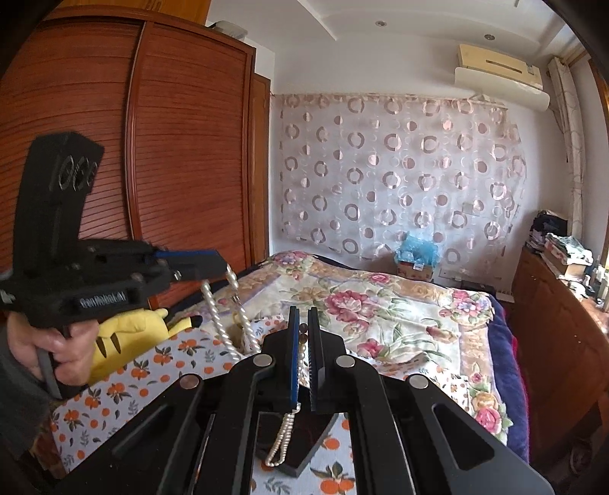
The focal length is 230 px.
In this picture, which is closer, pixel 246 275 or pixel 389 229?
pixel 246 275

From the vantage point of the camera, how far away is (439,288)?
1181mm

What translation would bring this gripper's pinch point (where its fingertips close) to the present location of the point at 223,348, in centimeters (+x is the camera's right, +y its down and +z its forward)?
(-17.1, 16.1, 32.5)

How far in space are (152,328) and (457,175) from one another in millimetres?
2123

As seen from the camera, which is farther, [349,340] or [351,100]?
[351,100]

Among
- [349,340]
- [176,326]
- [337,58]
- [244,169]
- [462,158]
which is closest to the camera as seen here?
[176,326]

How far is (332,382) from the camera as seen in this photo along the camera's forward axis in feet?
0.24

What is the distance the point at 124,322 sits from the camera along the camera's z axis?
0.57 m

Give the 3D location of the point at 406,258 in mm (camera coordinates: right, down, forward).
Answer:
(841, 14, 1784)

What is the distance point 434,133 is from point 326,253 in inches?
58.51

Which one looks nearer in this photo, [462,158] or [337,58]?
[462,158]

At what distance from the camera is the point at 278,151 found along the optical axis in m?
2.16

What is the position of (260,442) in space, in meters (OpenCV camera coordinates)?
(-0.063, 0.274, 0.261)

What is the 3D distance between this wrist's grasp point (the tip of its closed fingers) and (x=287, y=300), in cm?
104.6

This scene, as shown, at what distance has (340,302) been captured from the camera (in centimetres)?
114.9

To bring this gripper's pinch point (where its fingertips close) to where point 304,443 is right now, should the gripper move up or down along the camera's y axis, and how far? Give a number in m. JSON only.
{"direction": "down", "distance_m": 0.231}

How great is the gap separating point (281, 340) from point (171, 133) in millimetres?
1061

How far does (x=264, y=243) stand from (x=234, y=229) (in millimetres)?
1118

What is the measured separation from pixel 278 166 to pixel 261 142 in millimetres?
305

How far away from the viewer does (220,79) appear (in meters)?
0.91

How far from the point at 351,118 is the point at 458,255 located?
1479 millimetres

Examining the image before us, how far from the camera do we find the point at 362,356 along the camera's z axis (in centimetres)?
76.7

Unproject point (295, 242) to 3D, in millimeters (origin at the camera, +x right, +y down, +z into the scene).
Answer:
(-75, -146, 2402)

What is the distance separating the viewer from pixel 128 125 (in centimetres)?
60.1

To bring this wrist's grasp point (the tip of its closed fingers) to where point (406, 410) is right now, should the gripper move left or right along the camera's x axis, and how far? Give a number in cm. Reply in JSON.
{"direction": "right", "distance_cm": 3.3}

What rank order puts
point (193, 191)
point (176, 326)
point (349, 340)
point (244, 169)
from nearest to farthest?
point (176, 326) → point (349, 340) → point (193, 191) → point (244, 169)

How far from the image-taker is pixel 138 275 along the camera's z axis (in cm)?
10.4
